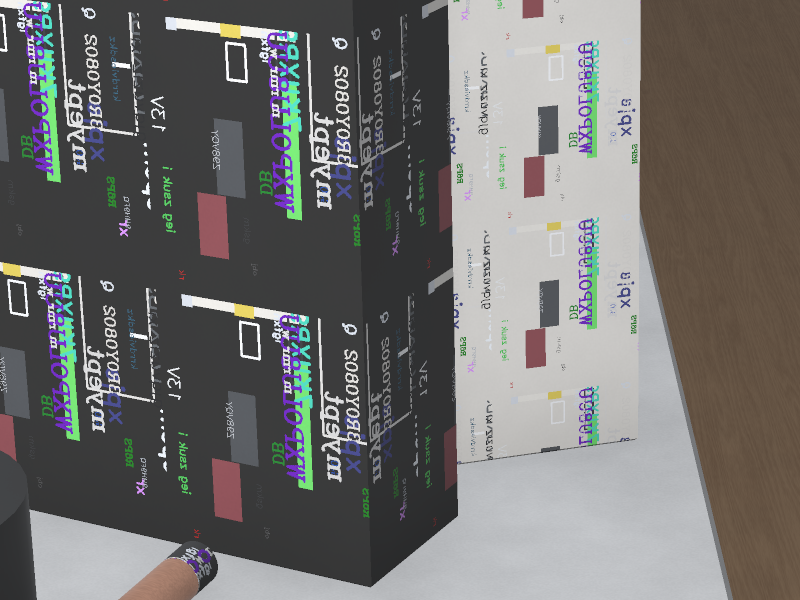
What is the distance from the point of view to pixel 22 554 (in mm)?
761

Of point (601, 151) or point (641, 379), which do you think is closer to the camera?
point (601, 151)

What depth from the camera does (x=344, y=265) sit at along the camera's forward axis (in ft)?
2.540

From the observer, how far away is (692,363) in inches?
134.34

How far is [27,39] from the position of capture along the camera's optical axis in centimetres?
80.5

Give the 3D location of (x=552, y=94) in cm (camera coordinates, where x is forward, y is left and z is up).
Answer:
(85.7, -4.9, 6.6)

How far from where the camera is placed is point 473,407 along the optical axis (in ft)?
2.909

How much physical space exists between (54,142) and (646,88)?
3849 mm

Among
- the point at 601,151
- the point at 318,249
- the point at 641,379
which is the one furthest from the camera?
the point at 641,379

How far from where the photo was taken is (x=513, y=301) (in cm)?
87.8

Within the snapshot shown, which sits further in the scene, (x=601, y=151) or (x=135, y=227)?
(x=601, y=151)

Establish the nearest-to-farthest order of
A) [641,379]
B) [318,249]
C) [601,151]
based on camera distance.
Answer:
[318,249]
[601,151]
[641,379]

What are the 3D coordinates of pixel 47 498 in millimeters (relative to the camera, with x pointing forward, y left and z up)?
(862, 114, -64)

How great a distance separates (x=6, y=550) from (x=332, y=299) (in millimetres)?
119

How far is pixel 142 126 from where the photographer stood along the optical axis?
79.4 centimetres

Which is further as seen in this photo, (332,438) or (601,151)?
(601,151)

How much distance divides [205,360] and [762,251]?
3.052m

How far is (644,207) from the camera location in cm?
400.5

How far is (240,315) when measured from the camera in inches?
31.45

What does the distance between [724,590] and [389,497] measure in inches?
4.13

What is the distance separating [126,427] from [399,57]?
153 millimetres

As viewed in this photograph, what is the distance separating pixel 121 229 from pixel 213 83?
62 mm

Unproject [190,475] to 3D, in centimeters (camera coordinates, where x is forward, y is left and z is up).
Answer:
(82.9, 6.5, -5.5)
